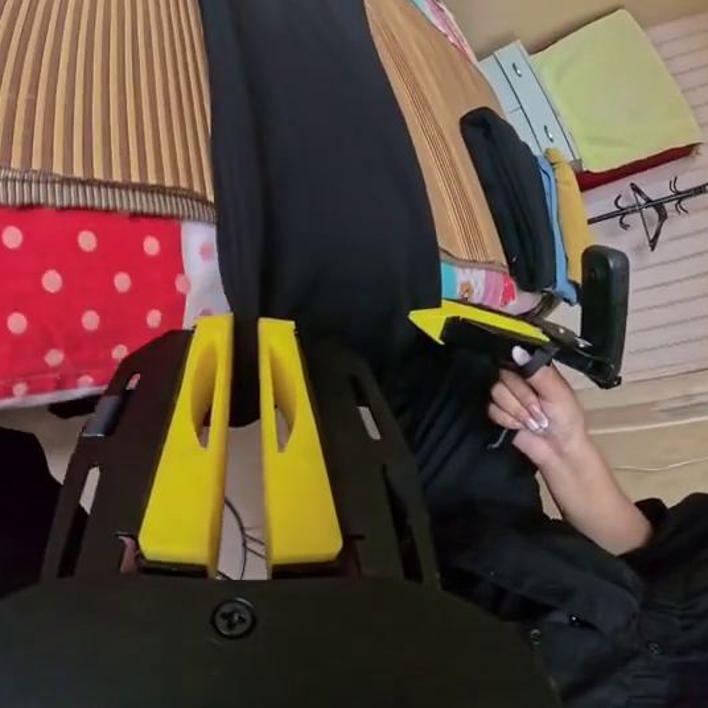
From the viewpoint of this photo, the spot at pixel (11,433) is 8.3 inches away.
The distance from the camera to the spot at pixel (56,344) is 5.0 inches.
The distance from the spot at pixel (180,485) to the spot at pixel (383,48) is 28.1 inches.
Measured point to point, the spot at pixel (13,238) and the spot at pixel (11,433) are 8.4 inches apart.
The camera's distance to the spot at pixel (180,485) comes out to 2.6 inches.
